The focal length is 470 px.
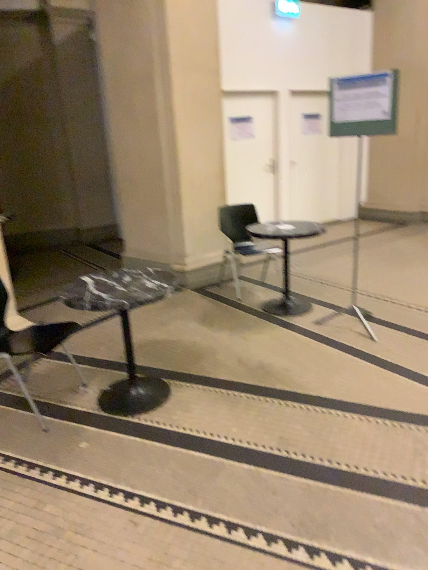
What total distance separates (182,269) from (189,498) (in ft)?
10.1

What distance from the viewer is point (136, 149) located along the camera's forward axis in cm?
466

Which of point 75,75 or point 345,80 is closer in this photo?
point 345,80

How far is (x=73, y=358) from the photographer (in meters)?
3.27

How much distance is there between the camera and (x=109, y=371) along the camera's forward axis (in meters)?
3.13

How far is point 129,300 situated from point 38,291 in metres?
2.28

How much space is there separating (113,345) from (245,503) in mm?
1787

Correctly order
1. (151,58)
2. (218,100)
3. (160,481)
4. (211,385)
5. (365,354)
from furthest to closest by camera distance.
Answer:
(218,100) > (151,58) > (365,354) > (211,385) > (160,481)

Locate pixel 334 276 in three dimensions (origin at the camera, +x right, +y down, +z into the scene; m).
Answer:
(1.26, -0.03, 4.93)

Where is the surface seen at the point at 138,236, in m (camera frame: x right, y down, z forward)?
(-0.78, -0.44, 4.93)

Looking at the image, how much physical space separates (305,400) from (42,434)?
1460 millimetres

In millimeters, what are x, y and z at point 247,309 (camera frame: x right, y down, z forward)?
(301, 270, 4152)

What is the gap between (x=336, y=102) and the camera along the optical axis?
3275mm

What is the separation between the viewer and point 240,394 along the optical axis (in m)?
2.84

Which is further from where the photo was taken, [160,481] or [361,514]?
[160,481]

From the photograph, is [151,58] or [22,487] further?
[151,58]

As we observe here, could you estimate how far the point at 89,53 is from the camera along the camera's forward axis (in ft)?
15.4

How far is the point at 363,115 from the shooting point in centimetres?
325

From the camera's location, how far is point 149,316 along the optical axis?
4.06m

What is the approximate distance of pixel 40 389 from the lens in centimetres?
297

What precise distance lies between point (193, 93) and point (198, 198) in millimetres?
1002

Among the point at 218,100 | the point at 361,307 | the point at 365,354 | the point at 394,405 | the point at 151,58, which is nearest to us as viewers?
the point at 394,405

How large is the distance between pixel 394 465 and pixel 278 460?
1.73ft
